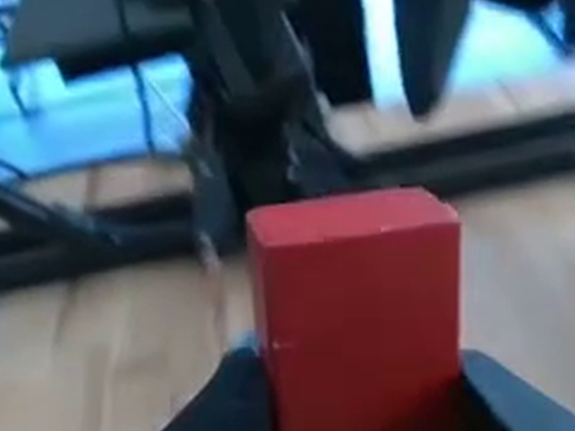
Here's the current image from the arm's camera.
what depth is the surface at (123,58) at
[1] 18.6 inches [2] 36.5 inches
[2] 36.5 inches
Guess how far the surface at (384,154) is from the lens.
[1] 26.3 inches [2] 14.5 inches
[1] 26.3 inches
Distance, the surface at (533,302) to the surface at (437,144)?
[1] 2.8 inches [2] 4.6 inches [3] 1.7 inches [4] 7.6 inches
[4] 7.6 inches
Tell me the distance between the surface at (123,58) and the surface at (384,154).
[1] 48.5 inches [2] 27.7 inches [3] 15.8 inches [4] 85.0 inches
[3] 15.8 inches
